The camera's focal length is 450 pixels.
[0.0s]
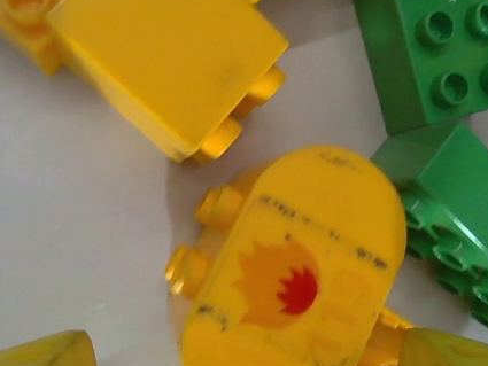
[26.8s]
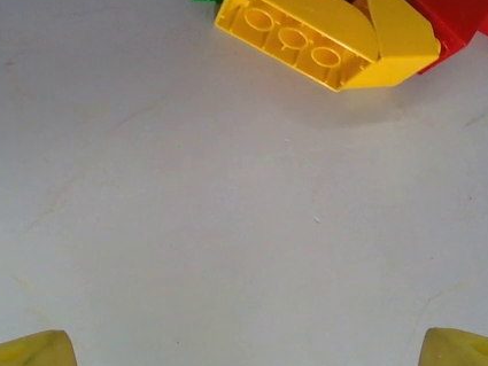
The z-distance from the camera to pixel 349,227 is 195 mm.
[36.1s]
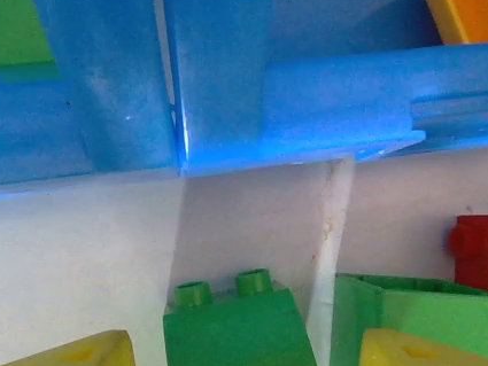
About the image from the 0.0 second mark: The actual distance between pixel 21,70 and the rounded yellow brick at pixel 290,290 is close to 84 mm.
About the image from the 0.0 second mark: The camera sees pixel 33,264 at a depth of 110 mm.
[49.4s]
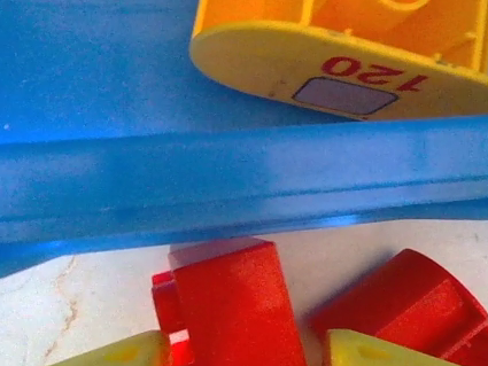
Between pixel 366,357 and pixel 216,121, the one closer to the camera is pixel 366,357.
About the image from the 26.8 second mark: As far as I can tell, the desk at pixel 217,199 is 180 mm from the camera.
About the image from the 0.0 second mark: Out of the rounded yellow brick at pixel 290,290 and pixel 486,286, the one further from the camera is pixel 486,286.
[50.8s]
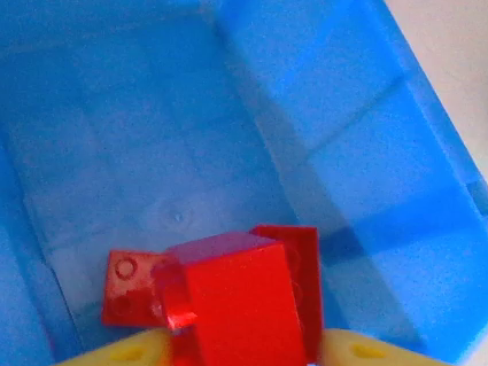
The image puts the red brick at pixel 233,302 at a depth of 82 mm.
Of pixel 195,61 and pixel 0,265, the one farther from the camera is pixel 195,61.
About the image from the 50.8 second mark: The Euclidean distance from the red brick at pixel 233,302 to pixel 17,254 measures 56 mm.
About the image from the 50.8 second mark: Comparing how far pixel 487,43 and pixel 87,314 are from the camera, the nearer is pixel 87,314.
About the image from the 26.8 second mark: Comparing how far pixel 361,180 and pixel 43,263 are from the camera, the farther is pixel 361,180.
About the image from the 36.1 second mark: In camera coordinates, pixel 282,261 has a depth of 125 mm.
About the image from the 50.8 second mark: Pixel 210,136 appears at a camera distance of 242 mm.
